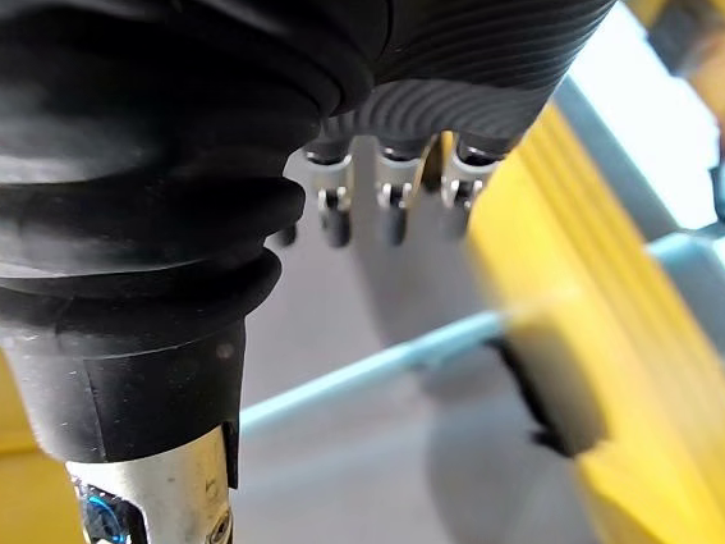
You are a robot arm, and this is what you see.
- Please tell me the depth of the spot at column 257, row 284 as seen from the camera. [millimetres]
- 75 mm
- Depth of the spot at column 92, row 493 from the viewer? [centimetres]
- 7.8 cm
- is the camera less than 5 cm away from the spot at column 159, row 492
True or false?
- False
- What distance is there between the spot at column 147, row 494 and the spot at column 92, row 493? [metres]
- 0.011 m
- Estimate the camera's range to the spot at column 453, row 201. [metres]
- 0.169 m
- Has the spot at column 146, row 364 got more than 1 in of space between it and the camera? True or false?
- True
